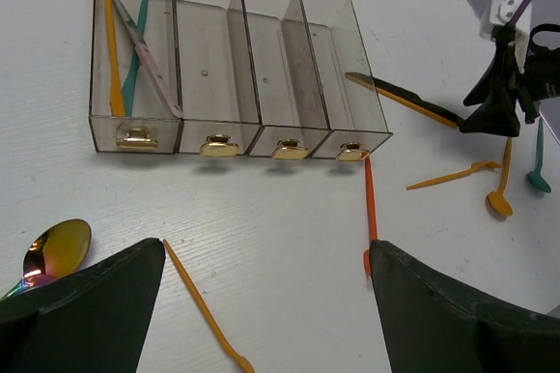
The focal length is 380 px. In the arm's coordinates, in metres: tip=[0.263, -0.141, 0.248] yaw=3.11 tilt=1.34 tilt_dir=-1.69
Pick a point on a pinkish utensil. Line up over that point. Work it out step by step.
Pinkish utensil: pixel (152, 67)
Spot straight below the gripper: (184, 325)
Offset right in the image ≈ -0.067 m
Offset up in the image ≈ 0.238 m
Image right, in the arm's axes = (cos(yaw), sin(yaw)) = (cos(3.11), sin(3.11)) = (-1.000, 0.032)
Image up, in the arm's axes = (-sin(yaw), cos(yaw)) = (-0.032, -1.000)
Move = offset right × image right + offset up × image up = -0.067 × (-1.000, 0.032) + 0.238 × (-0.032, -1.000) = (0.059, -0.240) m
New position = tip + move = (0.263, -0.141) + (0.059, -0.240) = (0.322, -0.381) m
Distance to move = √(0.059² + (-0.240)²) = 0.247 m
Lined up to begin with (within 0.02 m)? 0.247 ≥ 0.02, so no
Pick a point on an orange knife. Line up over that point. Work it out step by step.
Orange knife: pixel (209, 323)
Spot straight below the gripper: (184, 325)
Offset right in the image ≈ 0.022 m
Offset up in the image ≈ 0.003 m
Image right, in the arm's axes = (cos(yaw), sin(yaw)) = (cos(3.11), sin(3.11)) = (-1.000, 0.032)
Image up, in the arm's axes = (-sin(yaw), cos(yaw)) = (-0.032, -1.000)
Move = offset right × image right + offset up × image up = 0.022 × (-1.000, 0.032) + 0.003 × (-0.032, -1.000) = (-0.022, -0.002) m
New position = tip + move = (0.263, -0.141) + (-0.022, -0.002) = (0.241, -0.143) m
Distance to move = √((-0.022)² + (-0.002)²) = 0.022 m
Lined up to begin with (within 0.02 m)? 0.022 ≥ 0.02, so no
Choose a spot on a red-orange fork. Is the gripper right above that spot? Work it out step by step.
Red-orange fork: pixel (370, 202)
Spot straight below the gripper: (184, 325)
Offset right in the image ≈ 0.206 m
Offset up in the image ≈ 0.155 m
Image right, in the arm's axes = (cos(yaw), sin(yaw)) = (cos(3.11), sin(3.11)) = (-1.000, 0.032)
Image up, in the arm's axes = (-sin(yaw), cos(yaw)) = (-0.032, -1.000)
Move = offset right × image right + offset up × image up = 0.206 × (-1.000, 0.032) + 0.155 × (-0.032, -1.000) = (-0.211, -0.148) m
New position = tip + move = (0.263, -0.141) + (-0.211, -0.148) = (0.052, -0.289) m
Distance to move = √((-0.211)² + (-0.148)²) = 0.258 m
Lined up (within 0.02 m)? 0.258 ≥ 0.02, so no
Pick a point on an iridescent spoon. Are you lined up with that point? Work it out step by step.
Iridescent spoon: pixel (54, 248)
Spot straight below the gripper: (184, 325)
Offset right in the image ≈ -0.118 m
Offset up in the image ≈ 0.053 m
Image right, in the arm's axes = (cos(yaw), sin(yaw)) = (cos(3.11), sin(3.11)) = (-1.000, 0.032)
Image up, in the arm's axes = (-sin(yaw), cos(yaw)) = (-0.032, -1.000)
Move = offset right × image right + offset up × image up = -0.118 × (-1.000, 0.032) + 0.053 × (-0.032, -1.000) = (0.116, -0.057) m
New position = tip + move = (0.263, -0.141) + (0.116, -0.057) = (0.379, -0.198) m
Distance to move = √(0.116² + (-0.057)²) = 0.129 m
Lined up (within 0.02 m)? 0.129 ≥ 0.02, so no
